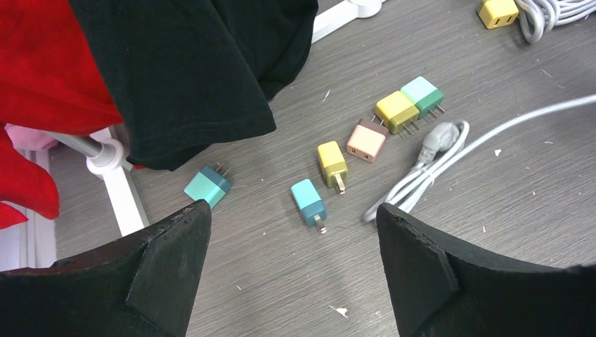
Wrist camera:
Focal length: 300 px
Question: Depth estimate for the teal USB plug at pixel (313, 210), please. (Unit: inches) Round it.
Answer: Approximately 13 inches.

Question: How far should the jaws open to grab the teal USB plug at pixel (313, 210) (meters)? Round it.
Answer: Approximately 0.03 meters.

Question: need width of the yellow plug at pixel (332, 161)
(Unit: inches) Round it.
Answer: Approximately 1 inch.

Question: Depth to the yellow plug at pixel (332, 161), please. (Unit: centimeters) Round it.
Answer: Approximately 36 centimeters.

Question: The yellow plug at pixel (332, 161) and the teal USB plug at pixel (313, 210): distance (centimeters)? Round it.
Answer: Approximately 6 centimeters.

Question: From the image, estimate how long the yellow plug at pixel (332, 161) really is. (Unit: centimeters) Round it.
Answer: Approximately 6 centimeters.

